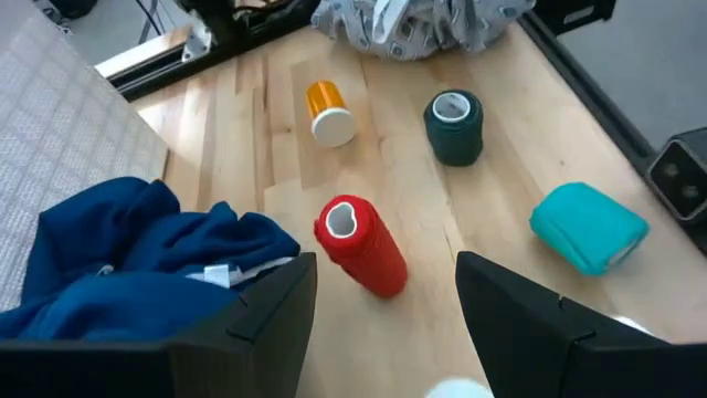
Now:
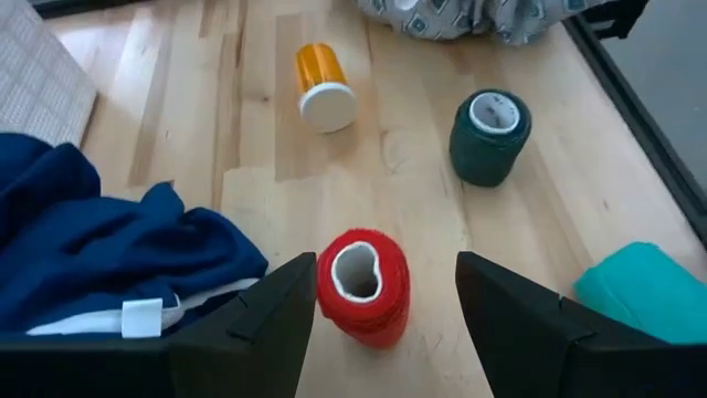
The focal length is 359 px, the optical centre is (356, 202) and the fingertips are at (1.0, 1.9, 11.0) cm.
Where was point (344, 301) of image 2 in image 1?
[335, 239]
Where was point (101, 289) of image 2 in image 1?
[190, 266]
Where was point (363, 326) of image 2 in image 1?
[349, 253]
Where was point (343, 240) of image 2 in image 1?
[331, 203]
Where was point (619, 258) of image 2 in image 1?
[555, 196]
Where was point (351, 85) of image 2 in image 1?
[350, 107]
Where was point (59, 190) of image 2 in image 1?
[156, 210]
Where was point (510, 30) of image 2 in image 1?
[467, 41]
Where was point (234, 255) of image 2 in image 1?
[275, 241]
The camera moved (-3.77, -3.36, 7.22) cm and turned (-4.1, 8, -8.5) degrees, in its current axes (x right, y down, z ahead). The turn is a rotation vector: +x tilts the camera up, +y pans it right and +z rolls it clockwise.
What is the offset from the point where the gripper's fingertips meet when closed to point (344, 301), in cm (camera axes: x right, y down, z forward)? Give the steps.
Match in image 1: (335, 239)
Lens distortion: small
Corrected for the turn = (335, 239) rotated by (4.1, -8, 8.5) degrees = (281, 206)
Parallax in y = 206 - 301 = -95 px
Pixels from centre = 206 - 202 = 4 px
Depth = (focal length × move down - pixels from centre × move ahead) / parallax = (359 × (-3.36) - 4 × 7.22) / (-95) = (-1206.24 - 28.88) / (-95) = -1235.12 / (-95) = 13.0 cm
Right of the camera = (x - centre x) × depth / focal length = (344 - 356) × 13.0 / 359 = -0.4 cm
Down from the camera = (y - centre y) × depth / focal length = (301 - 202) × 13.0 / 359 = 3.6 cm
Offset = (right, down, depth) - fingertips = (-0.4, 3.6, 13.0) - (1.0, 1.9, 11.0) = (-1.4, 1.7, 2.0) cm
Is that point where the fingertips would close? no
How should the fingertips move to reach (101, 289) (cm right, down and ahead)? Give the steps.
Match in image 1: (190, 266)
Lens distortion: small
Corrected for the turn = (190, 266) rotated by (4.1, -8, 8.5) degrees = (120, 213)
Parallax in y = 213 - 289 = -76 px
Pixels from centre = 213 - 202 = 11 px
Depth = (focal length × move down - pixels from centre × move ahead) / parallax = (359 × (-3.36) - 11 × 7.22) / (-76) = (-1206.24 - 79.42) / (-76) = -1285.66 / (-76) = 16.9 cm
Right of the camera ≈ -12.2 cm
Down from the camera ≈ 4.2 cm
Offset = (right, down, depth) - fingertips = (-12.2, 4.2, 16.9) - (1.0, 1.9, 11.0) = (-13.2, 2.3, 5.9) cm
Is that point where the fingertips would close? no
